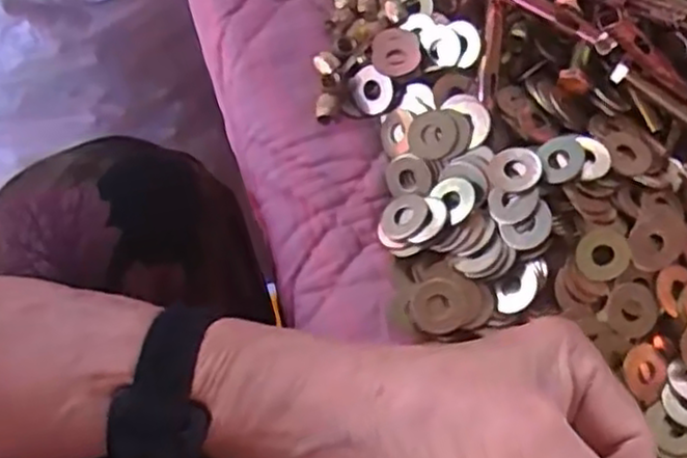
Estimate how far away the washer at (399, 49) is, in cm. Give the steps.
Edges: (370, 52), (421, 52)
Actual span ≈ 2.7 cm
Apparent span = 421 - 370 = 51 px
Focal length ≈ 760 px
Depth = focal length · actual span / apparent span = 760 · 2.7 / 51 = 40.2 cm
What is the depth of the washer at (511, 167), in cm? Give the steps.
Edges: (487, 171), (542, 171)
Actual span ≈ 2.6 cm
Apparent span = 542 - 487 = 55 px
Depth = focal length · actual span / apparent span = 760 · 2.6 / 55 = 35.9 cm
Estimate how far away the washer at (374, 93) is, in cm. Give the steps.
Edges: (371, 64), (371, 116)
Actual span ≈ 2.7 cm
Apparent span = 116 - 64 = 52 px
Depth = focal length · actual span / apparent span = 760 · 2.7 / 52 = 39.5 cm
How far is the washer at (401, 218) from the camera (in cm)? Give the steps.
Edges: (380, 218), (429, 218)
Actual span ≈ 2.4 cm
Apparent span = 429 - 380 = 49 px
Depth = focal length · actual span / apparent span = 760 · 2.4 / 49 = 37.2 cm
